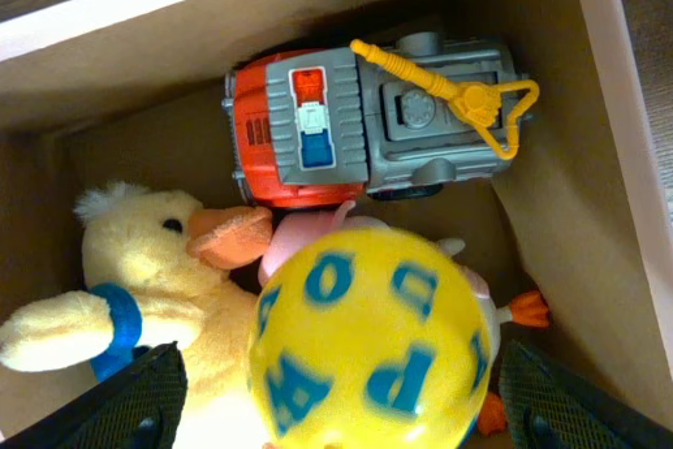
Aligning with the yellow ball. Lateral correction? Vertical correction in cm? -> right 0.6 cm, up 0.2 cm
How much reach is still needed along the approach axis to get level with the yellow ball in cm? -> about 0.6 cm
